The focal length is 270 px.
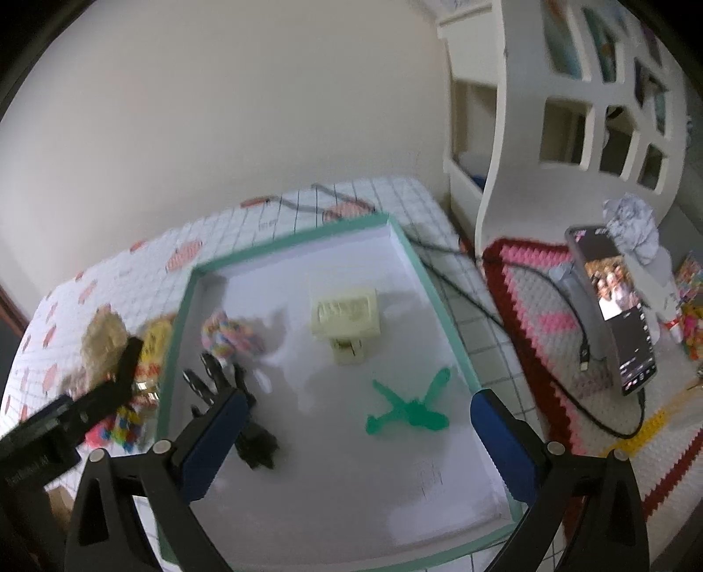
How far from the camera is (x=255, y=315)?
24.0 cm

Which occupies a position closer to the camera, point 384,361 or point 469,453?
point 469,453

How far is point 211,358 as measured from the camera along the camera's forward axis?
7.45 inches

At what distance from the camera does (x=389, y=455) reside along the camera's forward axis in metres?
0.153

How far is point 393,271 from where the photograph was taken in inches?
9.89

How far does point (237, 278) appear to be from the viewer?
0.913ft

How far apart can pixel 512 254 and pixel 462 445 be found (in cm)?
19.4

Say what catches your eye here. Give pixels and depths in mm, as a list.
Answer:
- green clip [408,414]: 164 mm

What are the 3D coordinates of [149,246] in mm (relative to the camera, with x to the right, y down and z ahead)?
(-395, -124, 396)

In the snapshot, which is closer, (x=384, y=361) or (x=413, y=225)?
(x=384, y=361)

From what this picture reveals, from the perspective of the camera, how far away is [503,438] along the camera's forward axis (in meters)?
0.075

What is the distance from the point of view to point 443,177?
1.513 ft

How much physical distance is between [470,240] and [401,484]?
38.9 centimetres

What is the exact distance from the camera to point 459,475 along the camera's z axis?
0.137 meters

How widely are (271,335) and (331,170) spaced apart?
0.352 m

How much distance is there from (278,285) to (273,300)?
0.019 metres

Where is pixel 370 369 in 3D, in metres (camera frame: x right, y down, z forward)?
(0.010, 0.042, 0.193)

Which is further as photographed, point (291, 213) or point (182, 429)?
point (291, 213)
